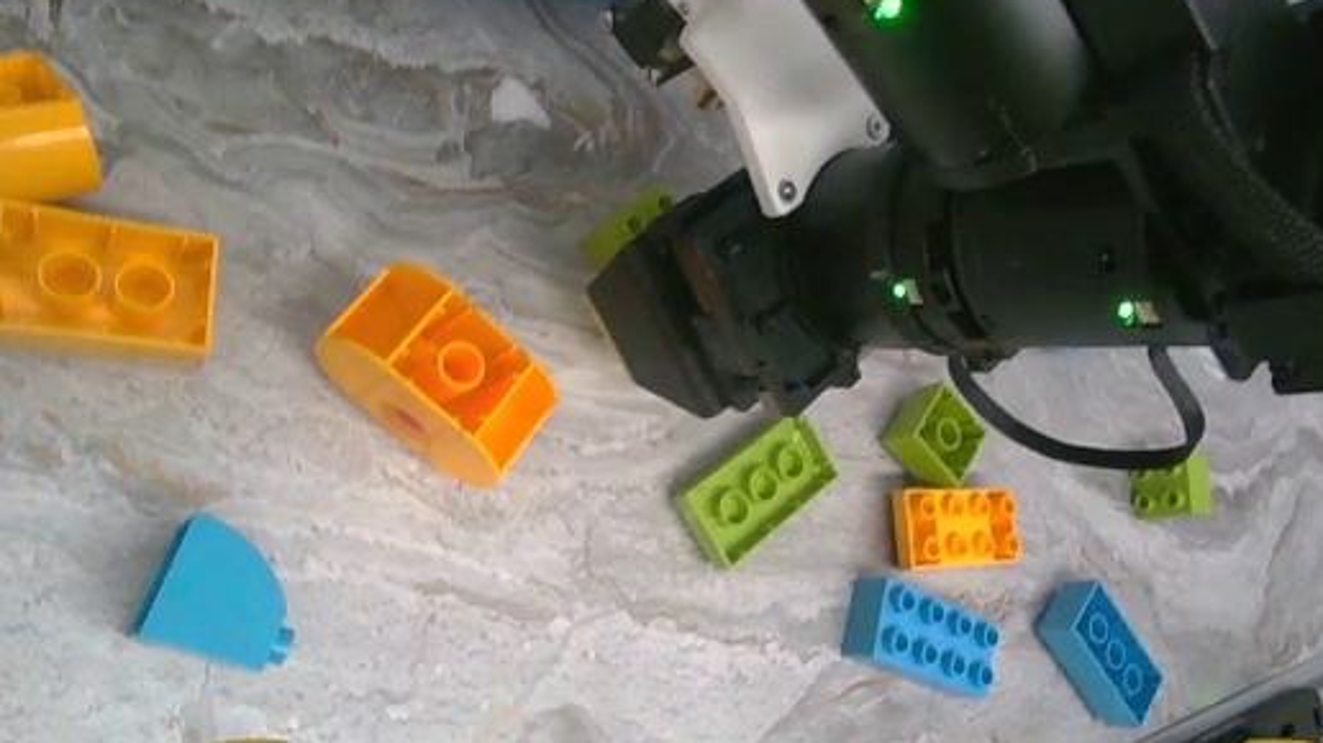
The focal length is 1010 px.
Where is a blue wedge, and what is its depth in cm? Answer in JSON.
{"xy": [206, 593], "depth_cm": 23.9}
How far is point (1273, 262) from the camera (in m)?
0.178
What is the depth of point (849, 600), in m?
0.395
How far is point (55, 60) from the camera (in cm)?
26.8
